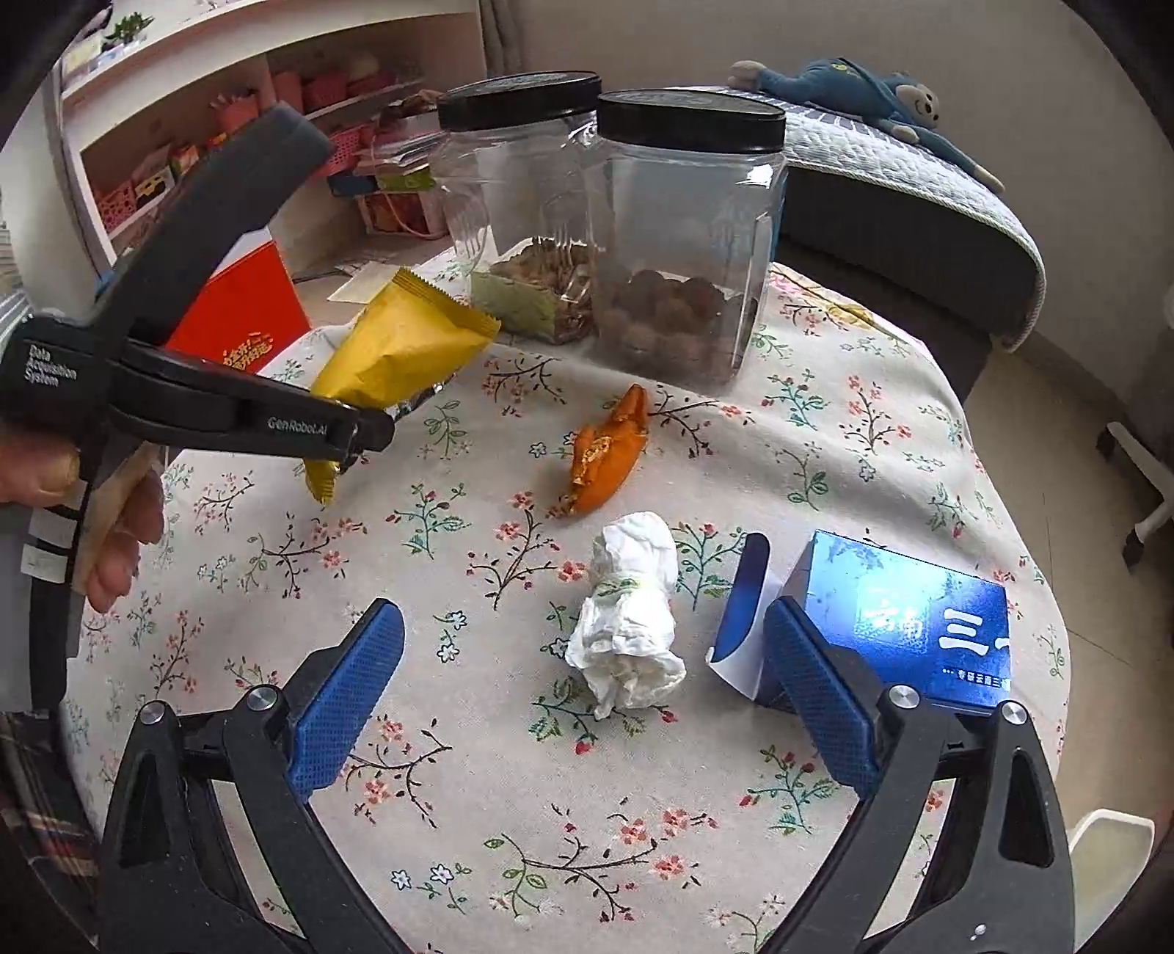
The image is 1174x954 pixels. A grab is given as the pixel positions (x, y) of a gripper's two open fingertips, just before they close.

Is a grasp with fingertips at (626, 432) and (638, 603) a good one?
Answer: No

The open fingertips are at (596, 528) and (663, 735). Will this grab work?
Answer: Yes

